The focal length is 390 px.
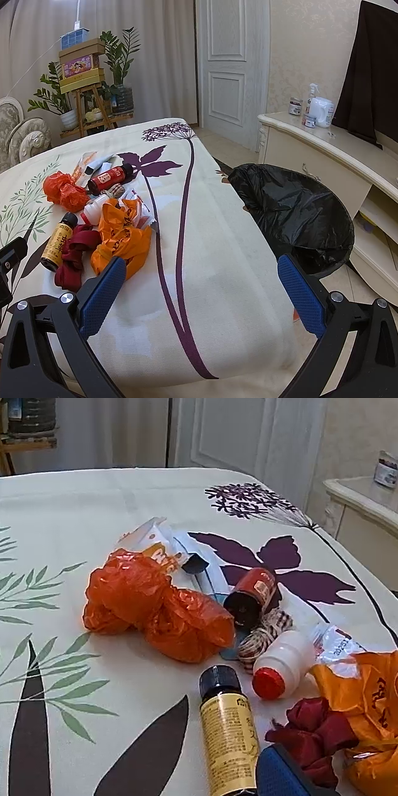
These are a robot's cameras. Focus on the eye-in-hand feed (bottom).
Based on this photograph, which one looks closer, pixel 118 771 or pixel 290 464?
pixel 118 771

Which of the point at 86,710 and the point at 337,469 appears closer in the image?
the point at 86,710

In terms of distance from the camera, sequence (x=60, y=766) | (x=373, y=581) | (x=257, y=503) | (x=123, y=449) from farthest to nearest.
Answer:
(x=123, y=449), (x=257, y=503), (x=373, y=581), (x=60, y=766)

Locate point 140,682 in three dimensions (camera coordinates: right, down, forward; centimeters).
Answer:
(-2.9, 4.3, 19.3)

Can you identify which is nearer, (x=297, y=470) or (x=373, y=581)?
(x=373, y=581)

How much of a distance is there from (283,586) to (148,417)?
2004 millimetres

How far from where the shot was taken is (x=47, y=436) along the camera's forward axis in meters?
1.145

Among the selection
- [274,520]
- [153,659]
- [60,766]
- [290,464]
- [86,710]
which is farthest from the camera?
[290,464]

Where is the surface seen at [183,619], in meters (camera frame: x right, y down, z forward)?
(-0.008, 0.011, 0.195)

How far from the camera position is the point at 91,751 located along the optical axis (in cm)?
15.6

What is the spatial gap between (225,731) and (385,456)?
1.207 meters

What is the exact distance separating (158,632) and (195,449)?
2035 mm

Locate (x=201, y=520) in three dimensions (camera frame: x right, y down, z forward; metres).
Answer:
(0.004, -0.071, 0.366)

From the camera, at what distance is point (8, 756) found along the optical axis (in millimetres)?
143

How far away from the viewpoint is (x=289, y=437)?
1619 millimetres

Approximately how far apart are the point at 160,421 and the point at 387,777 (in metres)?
2.194

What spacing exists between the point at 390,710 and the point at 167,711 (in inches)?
4.30

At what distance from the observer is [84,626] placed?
22.0 cm

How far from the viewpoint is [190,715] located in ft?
0.597

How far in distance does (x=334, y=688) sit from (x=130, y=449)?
213.3 cm

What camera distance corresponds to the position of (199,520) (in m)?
0.365

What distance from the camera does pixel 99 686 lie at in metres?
0.186

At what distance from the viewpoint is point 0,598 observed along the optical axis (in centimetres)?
22.9
